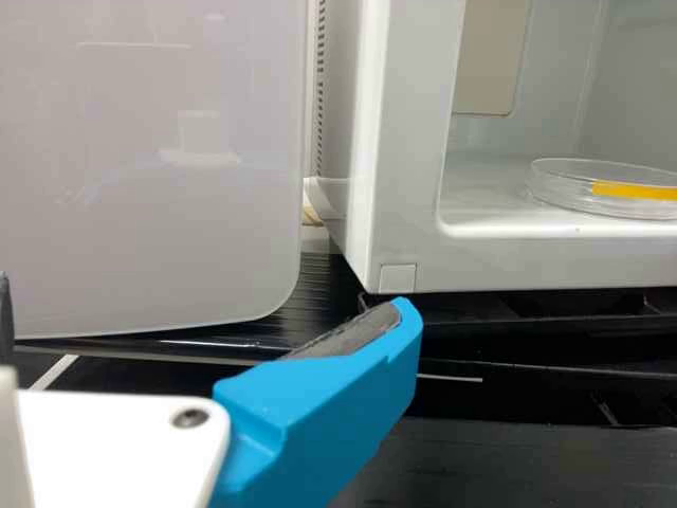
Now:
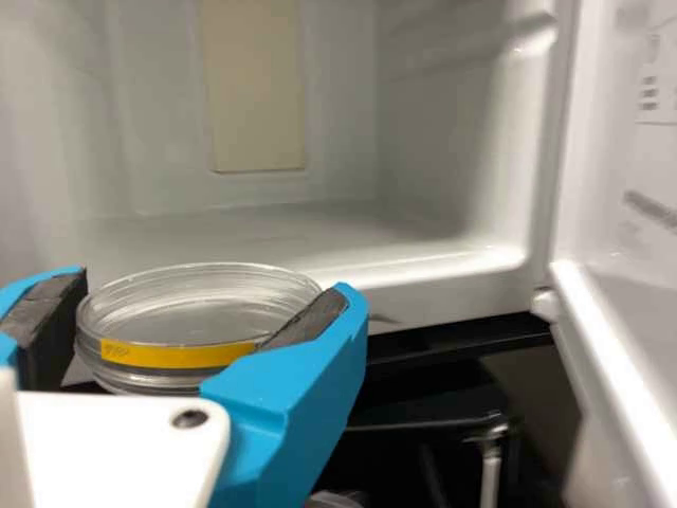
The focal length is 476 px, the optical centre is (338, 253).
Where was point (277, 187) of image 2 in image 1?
[483, 133]
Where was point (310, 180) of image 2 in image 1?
[517, 128]
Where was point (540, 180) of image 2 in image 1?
out of view
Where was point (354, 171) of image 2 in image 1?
[563, 123]
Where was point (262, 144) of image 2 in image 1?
[478, 85]
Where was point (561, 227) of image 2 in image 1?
out of view
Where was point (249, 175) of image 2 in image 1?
[458, 117]
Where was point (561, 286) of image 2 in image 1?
out of view
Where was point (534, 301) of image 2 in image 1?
out of view
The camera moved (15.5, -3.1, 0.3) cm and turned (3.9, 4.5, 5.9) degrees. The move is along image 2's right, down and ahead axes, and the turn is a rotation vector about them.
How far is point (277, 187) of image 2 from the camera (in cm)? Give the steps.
In image 1: (483, 133)
Lens distortion: small
Corrected for the turn = (483, 133) rotated by (-3.9, -4.5, -5.9) degrees = (430, 157)
Shift in x = 430 - 277 = 153 px
Pixels from centre = 430 - 338 = 92 px
Depth = (focal length * move right - pixels from centre * move ahead) / shift = (476 * 15.5 - 92 * 0.3) / 153 = (7378 - 27.6) / 153 = 7350.4 / 153 = 48.0 cm
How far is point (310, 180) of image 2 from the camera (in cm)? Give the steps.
In image 1: (517, 128)
Lens distortion: small
Corrected for the turn = (517, 128) rotated by (-3.9, -4.5, -5.9) degrees = (462, 150)
Shift in x = 462 - 310 = 152 px
Pixels from centre = 462 - 338 = 124 px
Depth = (focal length * move right - pixels from centre * move ahead) / shift = (476 * 15.5 - 124 * 0.3) / 152 = (7378 - 37.2) / 152 = 7340.8 / 152 = 48.3 cm
